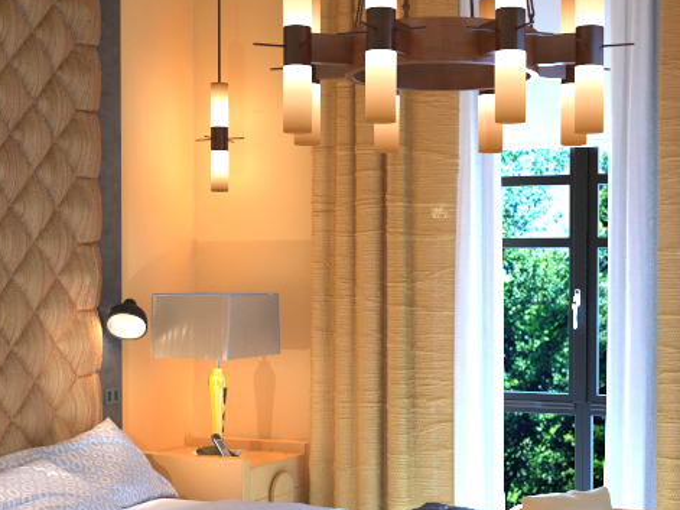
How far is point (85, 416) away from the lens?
5687 mm

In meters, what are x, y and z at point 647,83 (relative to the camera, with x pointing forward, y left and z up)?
(5.54, -1.34, 0.75)

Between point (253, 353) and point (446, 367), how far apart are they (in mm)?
904

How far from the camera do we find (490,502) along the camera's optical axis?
589 centimetres

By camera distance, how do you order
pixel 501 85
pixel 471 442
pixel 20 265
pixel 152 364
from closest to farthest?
pixel 501 85, pixel 20 265, pixel 471 442, pixel 152 364

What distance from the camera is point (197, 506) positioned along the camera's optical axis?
5057mm

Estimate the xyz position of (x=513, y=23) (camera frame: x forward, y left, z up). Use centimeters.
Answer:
(359, -49, 64)

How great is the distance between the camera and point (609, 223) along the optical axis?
5.65 metres

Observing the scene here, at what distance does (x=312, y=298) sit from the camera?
616 centimetres

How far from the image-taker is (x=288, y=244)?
645 centimetres

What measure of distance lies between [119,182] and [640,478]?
2.73 meters

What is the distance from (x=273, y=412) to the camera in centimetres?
647

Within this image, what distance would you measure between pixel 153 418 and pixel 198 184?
48.5 inches

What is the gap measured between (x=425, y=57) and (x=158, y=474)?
2.65m

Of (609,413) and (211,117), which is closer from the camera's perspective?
(609,413)

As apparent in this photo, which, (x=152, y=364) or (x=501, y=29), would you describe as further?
(x=152, y=364)

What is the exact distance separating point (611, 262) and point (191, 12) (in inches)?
101

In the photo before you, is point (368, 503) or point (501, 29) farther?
point (368, 503)

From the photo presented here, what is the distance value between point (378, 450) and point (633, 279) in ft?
4.75

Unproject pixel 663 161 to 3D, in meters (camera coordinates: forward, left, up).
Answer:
(5.49, -1.40, 0.41)

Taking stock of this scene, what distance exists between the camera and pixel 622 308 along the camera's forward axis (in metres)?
5.63

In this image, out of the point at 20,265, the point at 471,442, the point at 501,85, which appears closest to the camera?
the point at 501,85

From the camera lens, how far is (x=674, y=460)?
5448mm
